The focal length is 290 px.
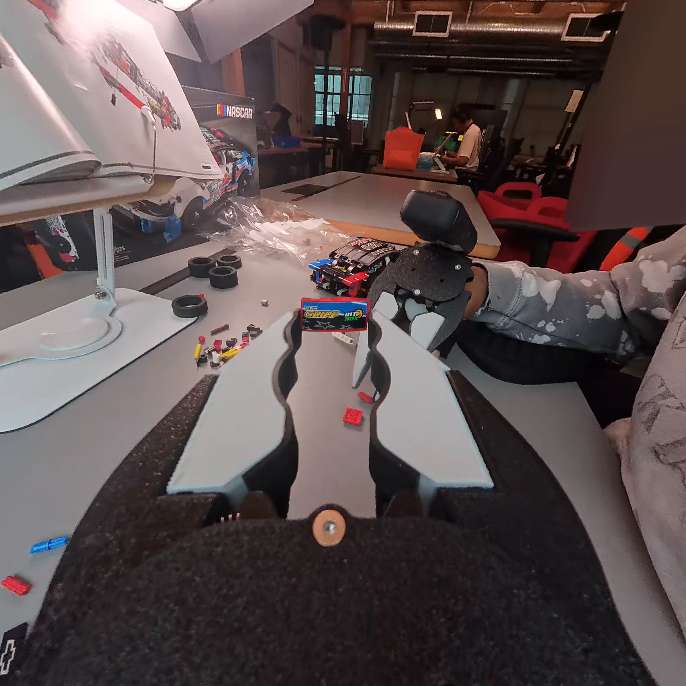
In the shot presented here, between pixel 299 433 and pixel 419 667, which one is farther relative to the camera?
pixel 299 433

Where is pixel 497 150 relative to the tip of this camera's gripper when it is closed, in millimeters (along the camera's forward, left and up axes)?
(3248, -1826, 2263)

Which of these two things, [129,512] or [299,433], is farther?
[299,433]

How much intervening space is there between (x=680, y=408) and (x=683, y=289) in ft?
0.54

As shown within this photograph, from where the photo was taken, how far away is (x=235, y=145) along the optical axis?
0.60 metres

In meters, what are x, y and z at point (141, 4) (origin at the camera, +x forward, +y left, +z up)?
(0.453, 0.317, 0.532)

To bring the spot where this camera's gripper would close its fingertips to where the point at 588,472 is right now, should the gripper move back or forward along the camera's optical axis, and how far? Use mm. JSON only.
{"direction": "forward", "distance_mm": 92}

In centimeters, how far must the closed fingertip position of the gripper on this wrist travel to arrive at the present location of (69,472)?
23.8

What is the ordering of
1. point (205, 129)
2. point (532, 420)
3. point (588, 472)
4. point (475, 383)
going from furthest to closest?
point (205, 129) > point (475, 383) > point (532, 420) > point (588, 472)

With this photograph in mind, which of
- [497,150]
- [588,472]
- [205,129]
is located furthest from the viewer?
[497,150]

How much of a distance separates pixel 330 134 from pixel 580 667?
5.35 metres

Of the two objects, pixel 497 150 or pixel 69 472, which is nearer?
pixel 69 472

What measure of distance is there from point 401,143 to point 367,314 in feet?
9.64

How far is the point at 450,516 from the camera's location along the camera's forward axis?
61mm

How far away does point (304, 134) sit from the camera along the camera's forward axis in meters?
4.56

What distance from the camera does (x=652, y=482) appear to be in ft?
0.63

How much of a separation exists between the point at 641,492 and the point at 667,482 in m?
0.02

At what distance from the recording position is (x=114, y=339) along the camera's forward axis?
1.092 feet

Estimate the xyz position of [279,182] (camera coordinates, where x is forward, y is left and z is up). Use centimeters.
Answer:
(358.2, 78.5, 199.9)

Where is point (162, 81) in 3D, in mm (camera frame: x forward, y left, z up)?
(377, 236, 343)

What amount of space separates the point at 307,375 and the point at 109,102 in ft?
1.08

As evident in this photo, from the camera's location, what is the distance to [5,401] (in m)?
0.26

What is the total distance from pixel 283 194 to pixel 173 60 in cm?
47.3

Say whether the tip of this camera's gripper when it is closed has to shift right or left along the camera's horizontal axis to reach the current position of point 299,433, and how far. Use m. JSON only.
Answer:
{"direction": "left", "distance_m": 0.039}

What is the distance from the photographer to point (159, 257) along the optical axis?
1.805ft

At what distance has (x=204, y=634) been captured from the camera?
4.0 centimetres

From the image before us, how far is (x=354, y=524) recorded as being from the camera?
0.172ft
